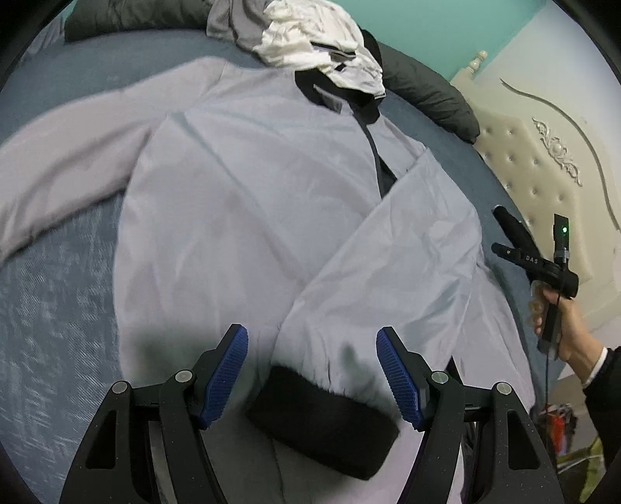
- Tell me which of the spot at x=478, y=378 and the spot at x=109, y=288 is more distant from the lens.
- The spot at x=478, y=378 is the more distant one.
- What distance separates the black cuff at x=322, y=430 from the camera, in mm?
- Approximately 103 millimetres.
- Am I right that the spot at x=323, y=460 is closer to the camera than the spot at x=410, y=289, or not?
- Yes
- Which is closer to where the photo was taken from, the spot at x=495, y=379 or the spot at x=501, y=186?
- The spot at x=495, y=379 is nearer the lens.
